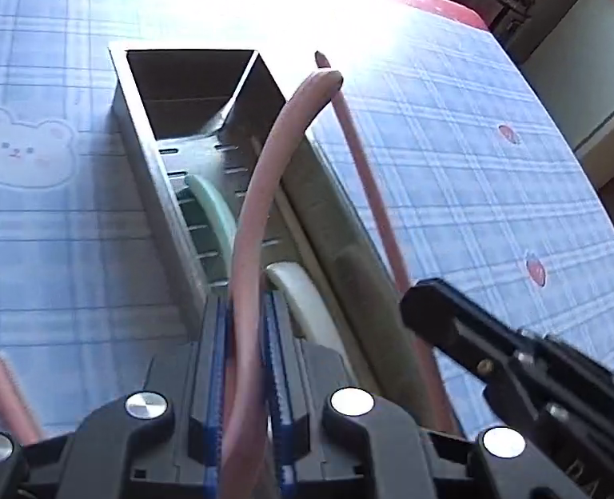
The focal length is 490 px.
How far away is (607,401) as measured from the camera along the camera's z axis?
0.164m

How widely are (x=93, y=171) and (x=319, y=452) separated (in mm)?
206

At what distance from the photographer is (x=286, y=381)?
0.299 ft

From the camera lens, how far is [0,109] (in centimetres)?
22.1

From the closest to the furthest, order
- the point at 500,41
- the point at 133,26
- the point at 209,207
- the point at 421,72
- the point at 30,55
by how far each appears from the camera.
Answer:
1. the point at 209,207
2. the point at 30,55
3. the point at 133,26
4. the point at 421,72
5. the point at 500,41

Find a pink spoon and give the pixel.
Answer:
(259,188)

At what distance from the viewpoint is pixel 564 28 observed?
1.554 m

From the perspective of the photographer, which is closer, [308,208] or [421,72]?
[308,208]

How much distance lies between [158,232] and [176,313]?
0.130 ft

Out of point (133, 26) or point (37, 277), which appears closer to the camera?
point (37, 277)

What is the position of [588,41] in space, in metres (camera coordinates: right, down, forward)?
(1.062, -0.712, 1.479)

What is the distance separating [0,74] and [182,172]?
0.125 metres

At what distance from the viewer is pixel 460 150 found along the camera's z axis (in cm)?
39.9

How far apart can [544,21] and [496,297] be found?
6.296 feet

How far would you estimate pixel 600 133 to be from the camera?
1504mm

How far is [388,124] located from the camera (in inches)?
14.48

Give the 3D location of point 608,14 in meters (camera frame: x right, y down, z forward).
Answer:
(1.123, -0.782, 1.380)

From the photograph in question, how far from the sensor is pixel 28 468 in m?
0.066
